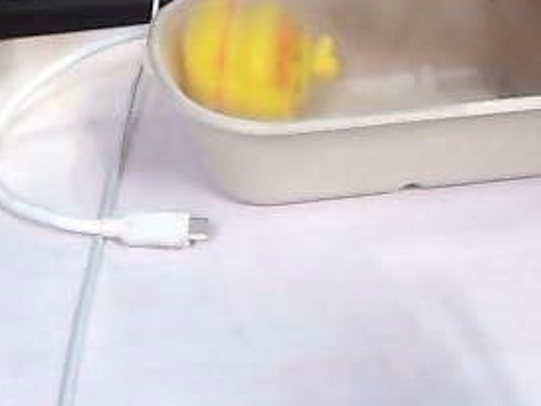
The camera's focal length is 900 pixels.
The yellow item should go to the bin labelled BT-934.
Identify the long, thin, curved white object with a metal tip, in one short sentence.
It is a cable with a plug on its end.
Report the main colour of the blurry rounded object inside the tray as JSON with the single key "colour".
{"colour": "yellow"}
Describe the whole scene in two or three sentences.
A beige tray with rounded corners sits on a pale surface, with a blurry yellow object with reddish markings inside it. To the left, a white cable curves round and ends in a plug with a metal tip. A thin pale cord or strip runs down the left side, and something dark is visible at the top left corner.
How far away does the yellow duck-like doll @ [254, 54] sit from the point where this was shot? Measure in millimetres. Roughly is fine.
361 millimetres.
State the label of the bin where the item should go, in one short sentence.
The item should go to the bin labelled BT-934.
